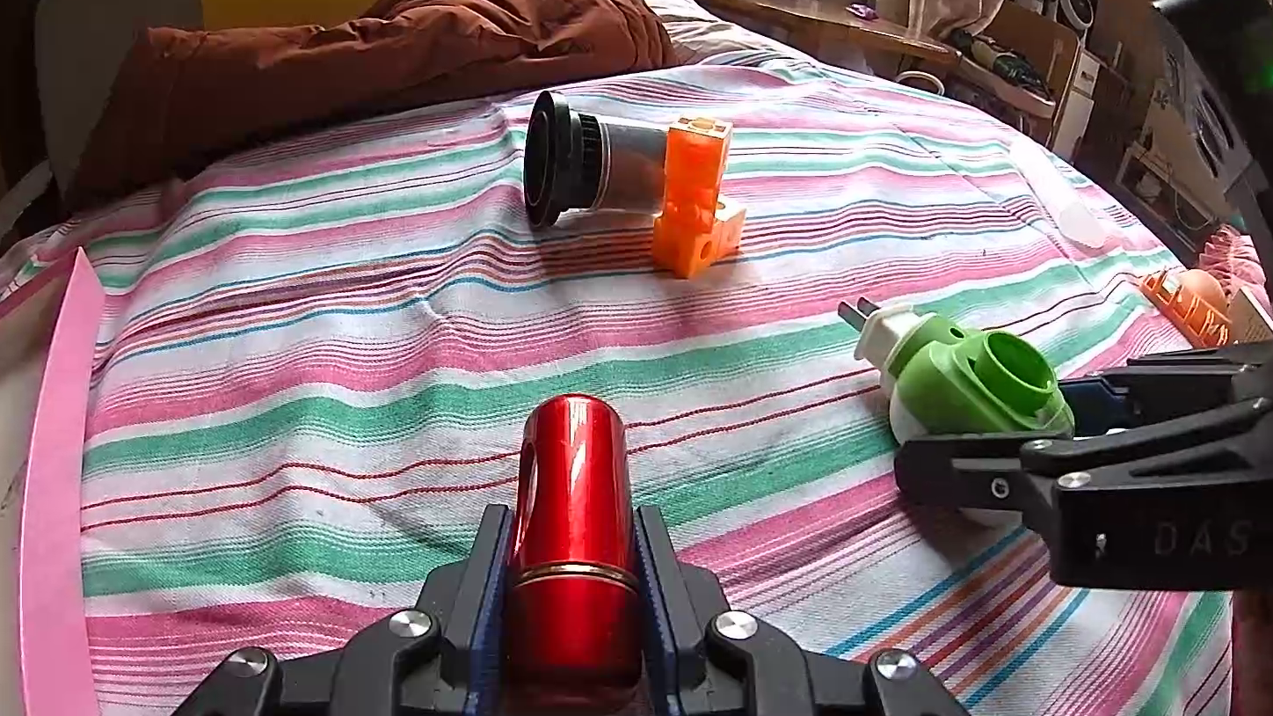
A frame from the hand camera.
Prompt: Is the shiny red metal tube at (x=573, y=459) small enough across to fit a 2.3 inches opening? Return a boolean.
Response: True

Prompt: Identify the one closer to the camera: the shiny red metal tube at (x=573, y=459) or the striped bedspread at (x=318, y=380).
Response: shiny red metal tube

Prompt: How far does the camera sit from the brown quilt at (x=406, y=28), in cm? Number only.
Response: 30

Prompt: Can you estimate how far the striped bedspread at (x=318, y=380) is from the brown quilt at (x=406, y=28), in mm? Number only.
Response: 283

